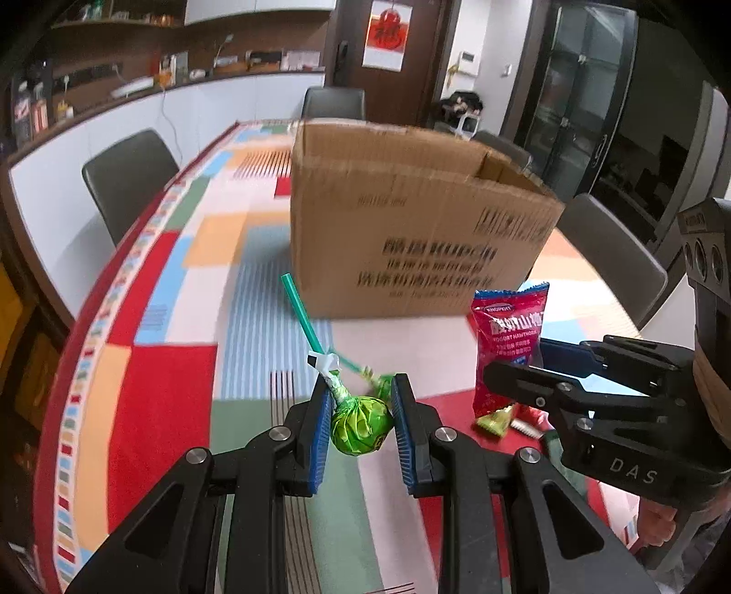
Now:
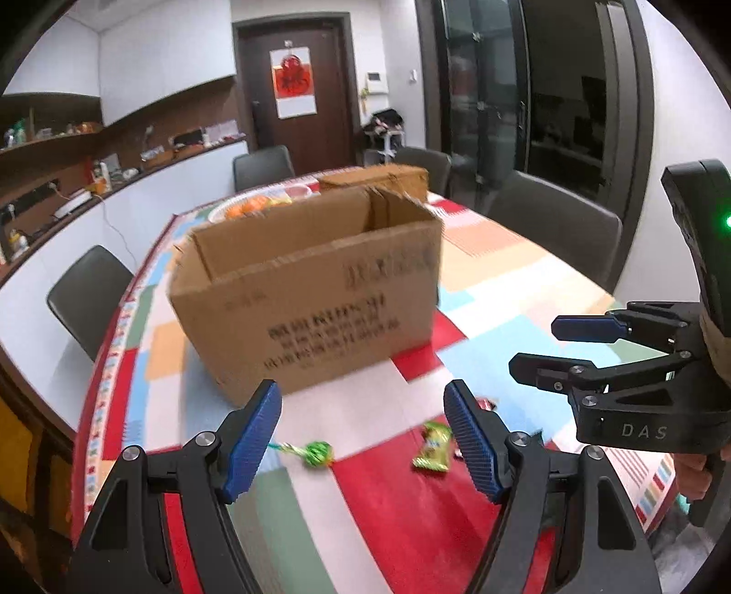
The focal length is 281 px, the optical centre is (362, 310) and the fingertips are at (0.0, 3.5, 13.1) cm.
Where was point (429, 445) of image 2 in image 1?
[497, 408]
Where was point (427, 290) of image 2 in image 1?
[526, 264]
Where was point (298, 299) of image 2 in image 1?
[429, 219]
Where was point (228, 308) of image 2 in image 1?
[360, 199]
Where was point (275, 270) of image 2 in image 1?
[427, 181]
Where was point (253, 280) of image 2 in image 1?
[403, 183]
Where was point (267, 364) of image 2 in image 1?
[361, 277]
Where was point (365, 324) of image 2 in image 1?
[467, 272]
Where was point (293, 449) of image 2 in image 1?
[371, 377]
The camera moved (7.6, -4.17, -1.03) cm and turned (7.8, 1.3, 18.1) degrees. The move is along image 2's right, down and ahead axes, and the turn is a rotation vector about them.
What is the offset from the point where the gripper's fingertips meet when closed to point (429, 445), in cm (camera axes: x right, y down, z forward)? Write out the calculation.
Match in image 1: (497, 408)
Lens distortion: too large to triangulate
Estimated depth: about 21.1 cm
Right of the camera: about 5.6 cm
Down from the camera: about 11.2 cm
From the fingertips = (right, down, depth) - fingertips = (5.6, 11.2, 21.1) - (0.0, 3.5, 13.1) = (5.6, 7.7, 8.0) cm
Would the fingertips close on that exact spot? no
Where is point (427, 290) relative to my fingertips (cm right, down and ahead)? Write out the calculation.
Match in image 1: (526, 264)
Lens distortion: too large to triangulate
Estimated depth: about 25.8 cm
Right of the camera: about 6.2 cm
Down from the camera: about -1.9 cm
From the fingertips = (right, down, depth) - fingertips = (6.2, -1.9, 25.8) - (0.0, 3.5, 13.1) = (6.2, -5.4, 12.7) cm
Would the fingertips close on that exact spot? no
